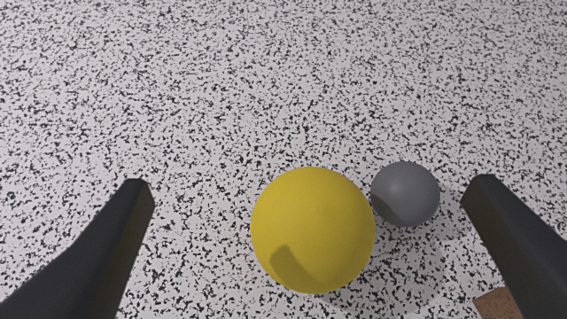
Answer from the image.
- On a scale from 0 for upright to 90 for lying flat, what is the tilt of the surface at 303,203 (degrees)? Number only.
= 79
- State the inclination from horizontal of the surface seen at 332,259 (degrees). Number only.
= 38
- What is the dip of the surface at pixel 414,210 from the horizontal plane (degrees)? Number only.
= 47
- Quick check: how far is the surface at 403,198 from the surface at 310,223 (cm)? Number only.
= 6.7
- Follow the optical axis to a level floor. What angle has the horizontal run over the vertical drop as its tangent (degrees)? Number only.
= 26
